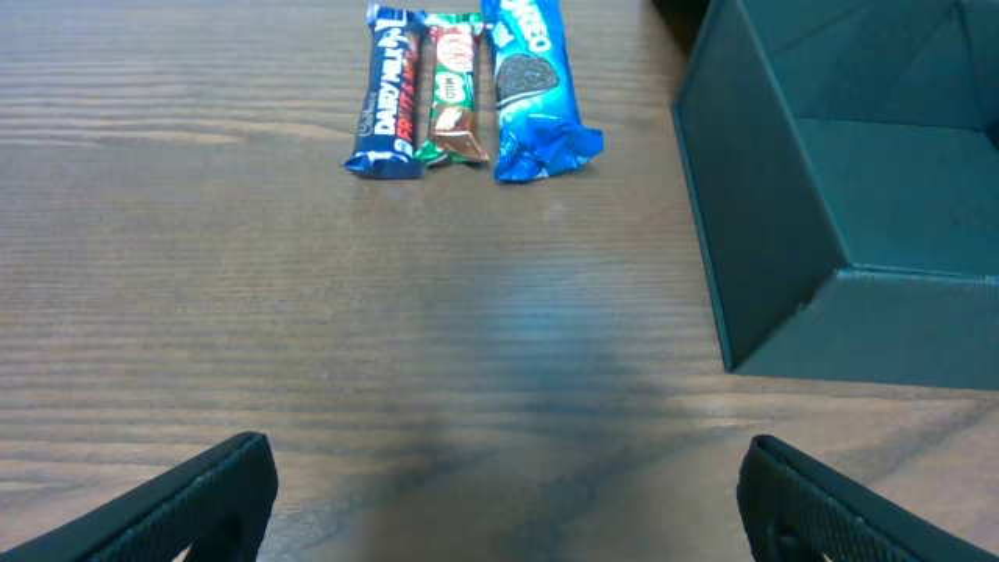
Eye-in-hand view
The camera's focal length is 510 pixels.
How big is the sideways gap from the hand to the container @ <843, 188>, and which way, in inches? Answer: Right: 7.5 inches.
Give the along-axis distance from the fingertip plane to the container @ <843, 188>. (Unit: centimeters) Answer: 20.5 centimeters.
